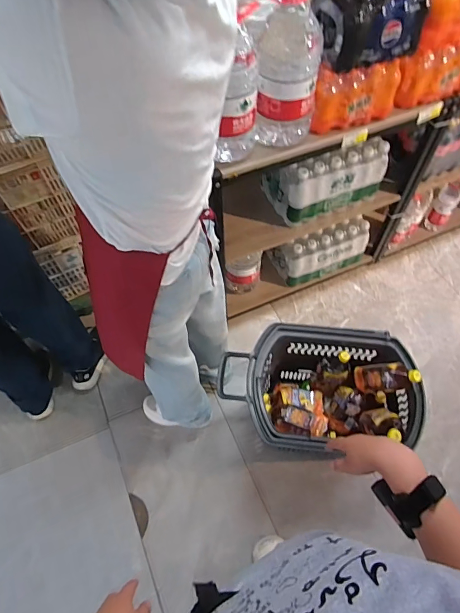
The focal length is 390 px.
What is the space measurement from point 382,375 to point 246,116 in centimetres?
82.1

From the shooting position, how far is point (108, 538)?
1270 mm

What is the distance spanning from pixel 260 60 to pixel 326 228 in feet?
2.621

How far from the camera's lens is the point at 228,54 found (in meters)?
0.546

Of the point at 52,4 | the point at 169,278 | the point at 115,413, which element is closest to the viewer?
the point at 52,4

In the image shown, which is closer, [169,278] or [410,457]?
[410,457]

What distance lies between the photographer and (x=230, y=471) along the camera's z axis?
4.630 ft

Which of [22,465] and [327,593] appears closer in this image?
[327,593]

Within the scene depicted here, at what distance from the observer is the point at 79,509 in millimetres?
1310

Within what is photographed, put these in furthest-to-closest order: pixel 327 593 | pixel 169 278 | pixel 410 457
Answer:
pixel 169 278
pixel 410 457
pixel 327 593

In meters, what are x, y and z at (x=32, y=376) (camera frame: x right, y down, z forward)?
(-0.716, 0.252, 1.406)

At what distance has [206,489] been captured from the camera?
1390mm

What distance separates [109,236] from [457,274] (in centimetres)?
177.9

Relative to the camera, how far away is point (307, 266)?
1.665 m

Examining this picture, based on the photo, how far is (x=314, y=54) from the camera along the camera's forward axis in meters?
0.935

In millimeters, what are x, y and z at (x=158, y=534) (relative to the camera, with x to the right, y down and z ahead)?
(-242, 773, 1317)

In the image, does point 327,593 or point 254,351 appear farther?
point 254,351

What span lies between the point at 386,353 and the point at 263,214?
0.658 metres

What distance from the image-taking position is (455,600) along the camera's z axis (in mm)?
239

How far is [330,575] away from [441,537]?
7.25 inches

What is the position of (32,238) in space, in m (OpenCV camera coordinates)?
(-0.643, -0.222, 1.259)

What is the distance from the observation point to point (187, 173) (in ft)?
1.905

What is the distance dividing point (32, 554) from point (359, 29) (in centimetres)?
177.4
